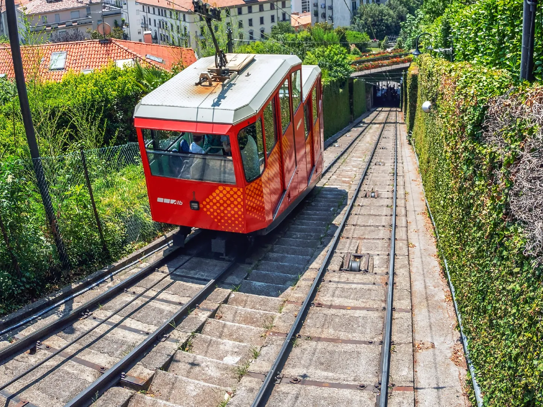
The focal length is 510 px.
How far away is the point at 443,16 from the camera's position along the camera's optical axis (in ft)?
66.9

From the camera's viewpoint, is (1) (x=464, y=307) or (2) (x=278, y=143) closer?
(1) (x=464, y=307)

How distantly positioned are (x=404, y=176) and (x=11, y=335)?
15026 mm

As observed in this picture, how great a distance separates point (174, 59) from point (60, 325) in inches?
579

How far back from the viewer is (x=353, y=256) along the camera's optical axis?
1088 centimetres

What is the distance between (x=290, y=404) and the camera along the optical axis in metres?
6.18

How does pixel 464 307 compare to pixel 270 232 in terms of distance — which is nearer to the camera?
pixel 464 307

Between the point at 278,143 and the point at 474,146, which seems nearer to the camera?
the point at 474,146

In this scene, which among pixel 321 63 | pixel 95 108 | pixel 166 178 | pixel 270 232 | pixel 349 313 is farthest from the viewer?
pixel 321 63

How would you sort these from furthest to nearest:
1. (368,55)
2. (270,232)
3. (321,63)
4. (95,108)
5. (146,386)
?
1. (368,55)
2. (321,63)
3. (95,108)
4. (270,232)
5. (146,386)

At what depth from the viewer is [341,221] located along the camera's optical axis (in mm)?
13274

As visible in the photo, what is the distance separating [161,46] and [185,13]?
35955 millimetres

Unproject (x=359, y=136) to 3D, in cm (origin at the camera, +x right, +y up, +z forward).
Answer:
(594, 449, 3426)

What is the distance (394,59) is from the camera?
5040 cm

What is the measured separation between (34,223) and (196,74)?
4.41m

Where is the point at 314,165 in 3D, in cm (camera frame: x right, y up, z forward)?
(124, 109, 1471)

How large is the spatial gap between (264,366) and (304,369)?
21.1 inches

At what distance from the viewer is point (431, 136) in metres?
14.8

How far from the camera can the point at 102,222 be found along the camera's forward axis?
34.5ft

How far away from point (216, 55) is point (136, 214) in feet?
12.6

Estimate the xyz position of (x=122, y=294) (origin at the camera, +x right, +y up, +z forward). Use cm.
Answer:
(-261, -160, 911)

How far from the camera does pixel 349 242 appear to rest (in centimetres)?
1180

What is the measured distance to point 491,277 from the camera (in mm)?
6062
